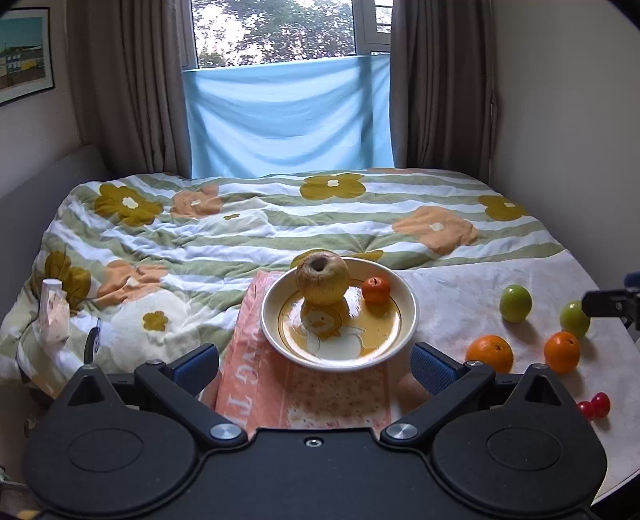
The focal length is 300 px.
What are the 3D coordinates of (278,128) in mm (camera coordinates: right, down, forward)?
(-194, -812, 1470)

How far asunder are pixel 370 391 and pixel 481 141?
1563 millimetres

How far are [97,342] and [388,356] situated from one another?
71.7 centimetres

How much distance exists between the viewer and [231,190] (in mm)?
1196

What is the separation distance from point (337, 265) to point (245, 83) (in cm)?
142.2

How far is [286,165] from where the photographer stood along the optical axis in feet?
5.196

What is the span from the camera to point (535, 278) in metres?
0.427

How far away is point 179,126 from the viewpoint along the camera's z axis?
1.330 m

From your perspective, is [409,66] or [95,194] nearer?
[95,194]

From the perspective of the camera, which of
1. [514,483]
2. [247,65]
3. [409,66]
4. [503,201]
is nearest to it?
[514,483]

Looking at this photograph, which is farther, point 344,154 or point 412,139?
point 344,154

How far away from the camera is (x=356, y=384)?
321 mm

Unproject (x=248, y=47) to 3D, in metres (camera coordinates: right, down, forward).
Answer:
(-0.347, -1.221, 1.198)

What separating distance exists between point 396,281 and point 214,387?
27.6 cm

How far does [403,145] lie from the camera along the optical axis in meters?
1.438

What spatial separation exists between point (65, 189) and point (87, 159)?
29.2 centimetres

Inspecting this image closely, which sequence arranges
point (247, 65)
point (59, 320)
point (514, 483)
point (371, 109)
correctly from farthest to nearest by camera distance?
point (371, 109) > point (247, 65) > point (59, 320) > point (514, 483)

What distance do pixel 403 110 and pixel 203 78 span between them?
107.2 centimetres

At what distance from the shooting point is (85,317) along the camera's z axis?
2.264ft

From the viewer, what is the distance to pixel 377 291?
396 millimetres

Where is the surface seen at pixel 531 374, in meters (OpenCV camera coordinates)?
(0.074, 0.033, 0.078)

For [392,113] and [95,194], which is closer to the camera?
[95,194]

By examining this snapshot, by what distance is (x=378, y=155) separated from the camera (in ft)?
5.254
